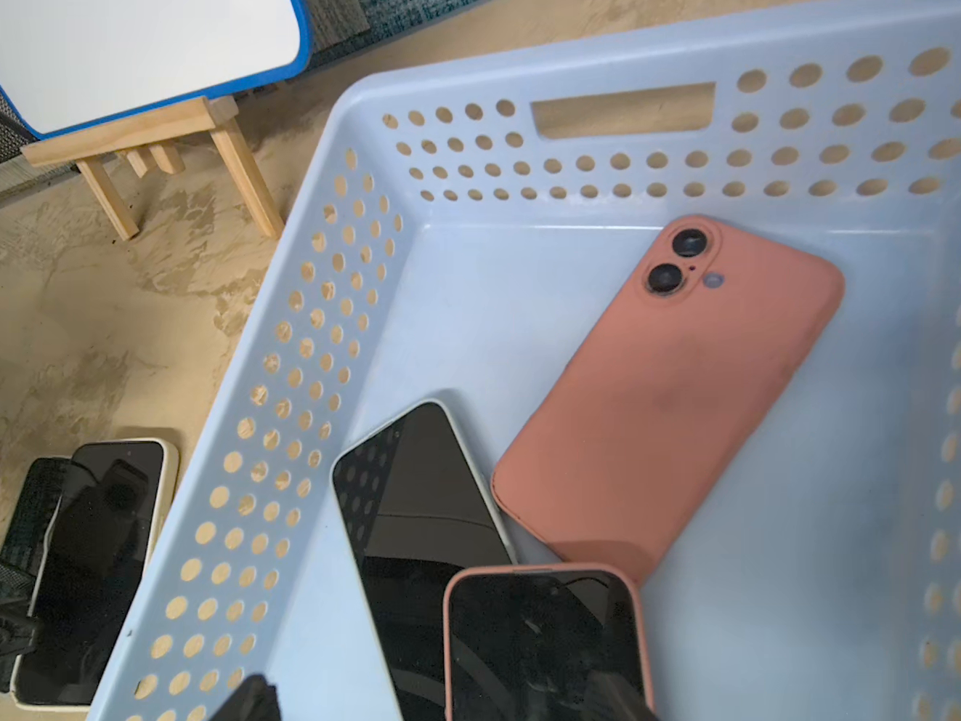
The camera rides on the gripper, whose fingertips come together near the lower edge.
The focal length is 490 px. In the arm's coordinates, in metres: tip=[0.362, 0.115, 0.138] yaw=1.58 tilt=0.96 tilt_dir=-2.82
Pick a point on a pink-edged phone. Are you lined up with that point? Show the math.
Pink-edged phone: at (541, 659)
Spot straight below the gripper: (547, 689)
Gap right in the image ≈ -0.001 m
Gap up in the image ≈ 0.009 m
Image right, in the arm's axes = (cos(yaw), sin(yaw)) = (cos(1.58), sin(1.58)) = (-0.009, 1.000)
Image up, in the arm's axes = (-sin(yaw), cos(yaw)) = (-1.000, -0.009)
Move = gap right * image right + gap up * image up = -0.001 * (-0.009, 1.000) + 0.009 * (-1.000, -0.009) = (-0.009, -0.001) m
Goal = tip + move = (0.362, 0.115) + (-0.009, -0.001) = (0.353, 0.114) m
Length of the move = sqrt((-0.009)^2 + (-0.001)^2) = 0.009 m
Lined up (within 0.02 m)? 0.009 < 0.02, so yes
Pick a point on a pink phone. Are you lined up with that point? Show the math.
Pink phone: at (670, 396)
Spot straight below the gripper: (547, 689)
Gap right in the image ≈ 0.060 m
Gap up in the image ≈ 0.102 m
Image right, in the arm's axes = (cos(yaw), sin(yaw)) = (cos(1.58), sin(1.58)) = (-0.009, 1.000)
Image up, in the arm's axes = (-sin(yaw), cos(yaw)) = (-1.000, -0.009)
Move = gap right * image right + gap up * image up = 0.060 * (-0.009, 1.000) + 0.102 * (-1.000, -0.009) = (-0.103, 0.059) m
Goal = tip + move = (0.362, 0.115) + (-0.103, 0.059) = (0.259, 0.174) m
Length of the move = sqrt((-0.103)^2 + 0.059^2) = 0.119 m
Lined up (within 0.02 m)? 0.119 >= 0.02, so no
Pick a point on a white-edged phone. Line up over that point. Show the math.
White-edged phone: at (421, 554)
Spot straight below the gripper: (547, 689)
Gap right in the image ≈ -0.055 m
Gap up in the image ≈ 0.052 m
Image right, in the arm's axes = (cos(yaw), sin(yaw)) = (cos(1.58), sin(1.58)) = (-0.009, 1.000)
Image up, in the arm's axes = (-sin(yaw), cos(yaw)) = (-1.000, -0.009)
Move = gap right * image right + gap up * image up = -0.055 * (-0.009, 1.000) + 0.052 * (-1.000, -0.009) = (-0.052, -0.055) m
Goal = tip + move = (0.362, 0.115) + (-0.052, -0.055) = (0.310, 0.060) m
Length of the move = sqrt((-0.052)^2 + (-0.055)^2) = 0.076 m
Lined up to begin with (within 0.02 m)? 0.076 >= 0.02, so no
